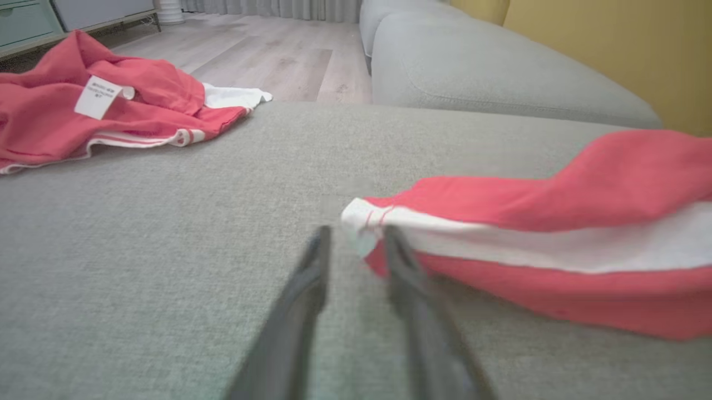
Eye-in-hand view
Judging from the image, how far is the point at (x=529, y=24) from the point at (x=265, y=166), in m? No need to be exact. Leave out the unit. 1.39
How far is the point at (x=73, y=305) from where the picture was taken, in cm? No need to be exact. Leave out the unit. 12
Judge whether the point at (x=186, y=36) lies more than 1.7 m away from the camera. yes
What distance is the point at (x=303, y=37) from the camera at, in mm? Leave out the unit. 2281
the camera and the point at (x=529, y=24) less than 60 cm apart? no
